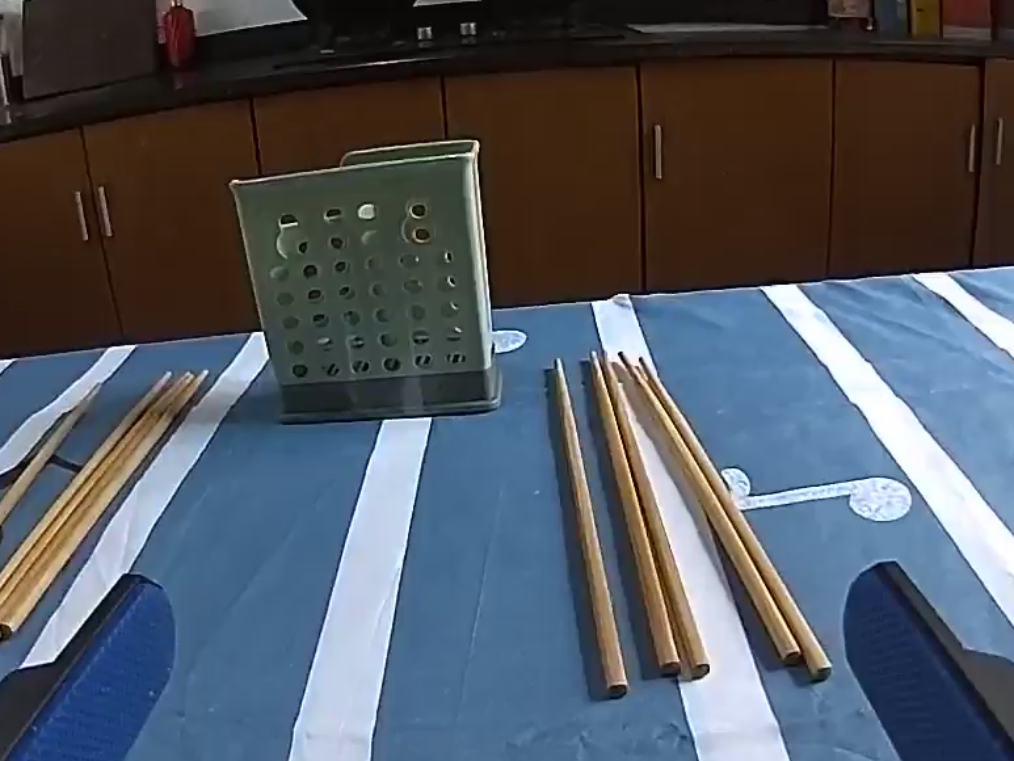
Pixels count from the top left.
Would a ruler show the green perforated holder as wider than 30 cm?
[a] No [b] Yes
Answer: [a]
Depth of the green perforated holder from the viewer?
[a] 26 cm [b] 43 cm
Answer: [b]
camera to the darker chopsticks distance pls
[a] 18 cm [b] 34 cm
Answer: [b]
